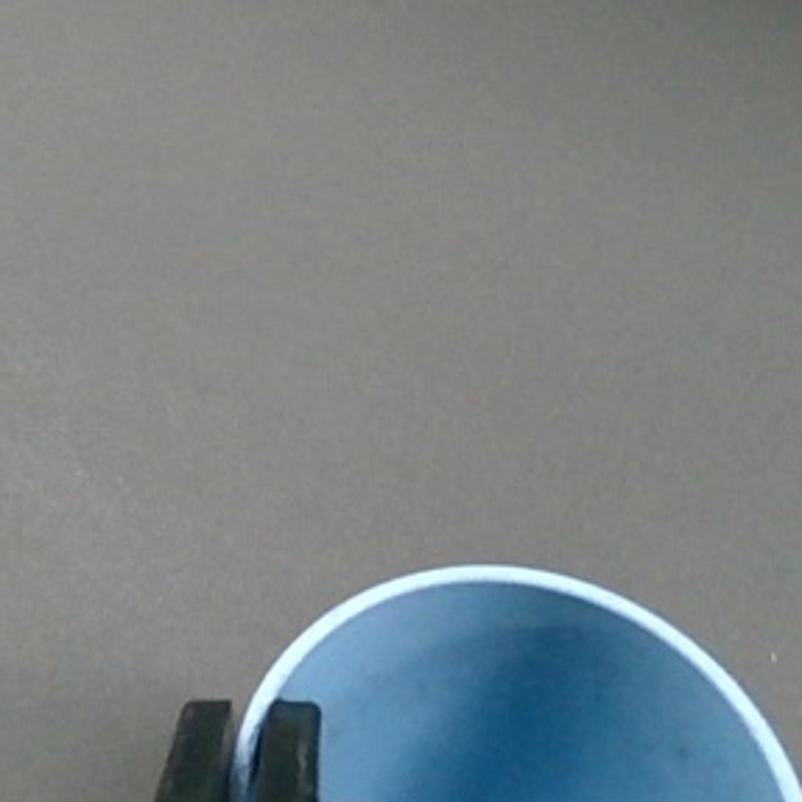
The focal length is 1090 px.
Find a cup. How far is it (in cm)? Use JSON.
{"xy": [509, 702], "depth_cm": 18.5}
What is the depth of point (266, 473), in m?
0.283
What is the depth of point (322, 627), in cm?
16.4
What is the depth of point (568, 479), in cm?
27.8
